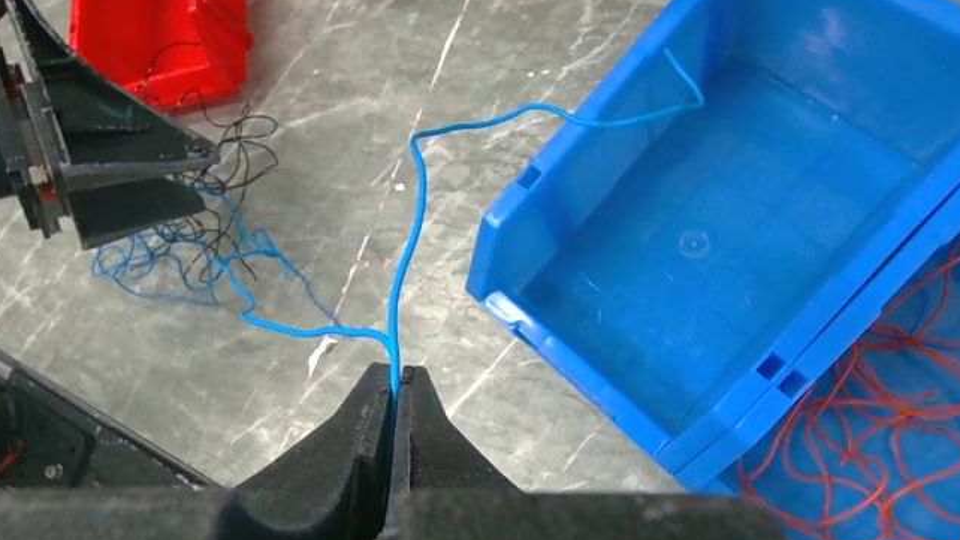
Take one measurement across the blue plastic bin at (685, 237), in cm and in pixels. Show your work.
True size ≈ 14.8 cm
Edges: (626, 57), (872, 273)
Apparent size = sqrt((872 - 626)^2 + (273 - 57)^2) = 327 px
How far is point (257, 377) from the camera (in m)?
0.49
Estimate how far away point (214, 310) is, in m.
0.51
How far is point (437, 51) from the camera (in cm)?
48.4
